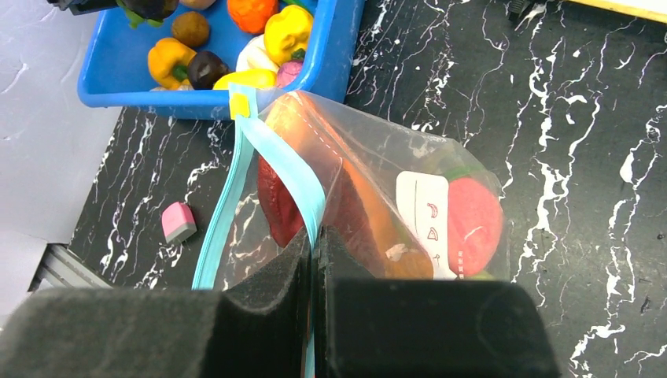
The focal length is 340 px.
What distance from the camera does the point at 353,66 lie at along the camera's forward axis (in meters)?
0.44

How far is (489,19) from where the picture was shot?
0.37m

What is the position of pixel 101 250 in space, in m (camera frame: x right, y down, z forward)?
(-0.396, 0.098, 0.575)

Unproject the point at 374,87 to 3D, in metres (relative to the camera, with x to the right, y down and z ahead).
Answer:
(0.049, -0.128, 0.417)

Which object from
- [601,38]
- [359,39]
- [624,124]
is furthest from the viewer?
[359,39]

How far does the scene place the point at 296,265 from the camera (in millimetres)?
99

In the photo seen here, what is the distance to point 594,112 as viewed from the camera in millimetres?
313

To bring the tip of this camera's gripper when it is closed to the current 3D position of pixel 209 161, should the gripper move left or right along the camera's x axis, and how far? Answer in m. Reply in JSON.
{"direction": "left", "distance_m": 0.178}

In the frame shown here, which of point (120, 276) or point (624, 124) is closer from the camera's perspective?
point (624, 124)

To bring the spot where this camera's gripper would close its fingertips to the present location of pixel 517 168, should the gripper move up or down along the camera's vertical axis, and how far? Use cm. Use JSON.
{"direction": "up", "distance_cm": 4.0}

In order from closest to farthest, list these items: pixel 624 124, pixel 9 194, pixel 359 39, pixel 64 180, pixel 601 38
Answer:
pixel 624 124 → pixel 601 38 → pixel 359 39 → pixel 9 194 → pixel 64 180

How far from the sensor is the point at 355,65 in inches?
17.16

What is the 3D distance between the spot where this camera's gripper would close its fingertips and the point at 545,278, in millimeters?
256

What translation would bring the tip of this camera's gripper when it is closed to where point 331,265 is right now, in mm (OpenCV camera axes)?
(8, 4, -52)

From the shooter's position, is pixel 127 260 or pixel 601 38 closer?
pixel 601 38

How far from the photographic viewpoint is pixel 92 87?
472 millimetres

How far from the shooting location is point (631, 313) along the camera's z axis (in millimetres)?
272

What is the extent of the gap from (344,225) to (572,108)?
0.29 m

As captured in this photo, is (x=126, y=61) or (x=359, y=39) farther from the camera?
(x=126, y=61)

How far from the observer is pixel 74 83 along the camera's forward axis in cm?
58.9

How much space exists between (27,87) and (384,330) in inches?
28.83

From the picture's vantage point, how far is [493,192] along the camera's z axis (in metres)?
0.33

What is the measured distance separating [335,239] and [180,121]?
0.52 m

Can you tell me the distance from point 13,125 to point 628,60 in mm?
815

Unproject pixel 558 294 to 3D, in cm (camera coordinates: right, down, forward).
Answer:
(19.7, 8.9, 29.5)

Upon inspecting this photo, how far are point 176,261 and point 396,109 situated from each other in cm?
37.5

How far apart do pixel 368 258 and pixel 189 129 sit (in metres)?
0.47
